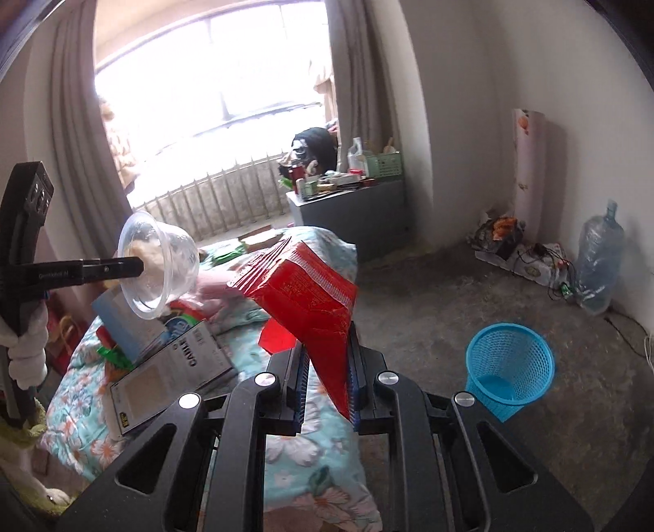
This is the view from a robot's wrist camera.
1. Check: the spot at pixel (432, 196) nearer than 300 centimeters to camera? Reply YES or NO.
YES.
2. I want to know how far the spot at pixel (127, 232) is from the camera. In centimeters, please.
About 16.7 centimeters.
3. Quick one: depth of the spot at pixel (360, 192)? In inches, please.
Approximately 46.2 inches.
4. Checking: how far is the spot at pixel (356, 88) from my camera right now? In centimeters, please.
I'd estimate 113.8 centimeters.
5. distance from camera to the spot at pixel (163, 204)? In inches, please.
Somewhere near 81.4 inches.
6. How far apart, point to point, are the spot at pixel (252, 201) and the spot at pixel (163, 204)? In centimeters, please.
Best guess: 92.9 centimeters.
